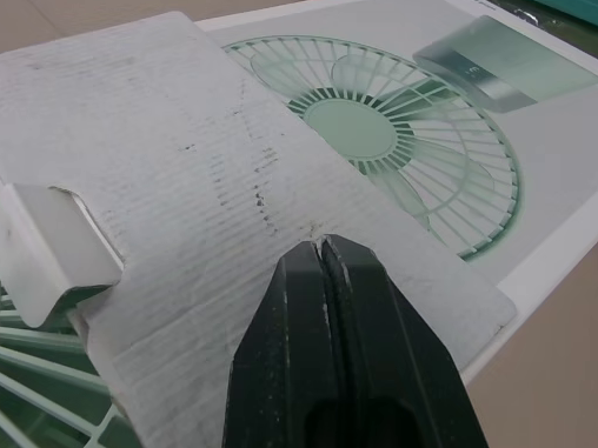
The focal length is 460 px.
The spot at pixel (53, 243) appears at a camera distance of 9.4 centimeters.
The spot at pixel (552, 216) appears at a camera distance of 13.8 centimeters.
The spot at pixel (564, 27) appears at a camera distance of 30.8 centimeters.
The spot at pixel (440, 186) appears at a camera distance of 13.7 centimeters.
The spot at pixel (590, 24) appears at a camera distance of 30.3 centimeters.
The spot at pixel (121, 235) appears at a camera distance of 10.4 centimeters.
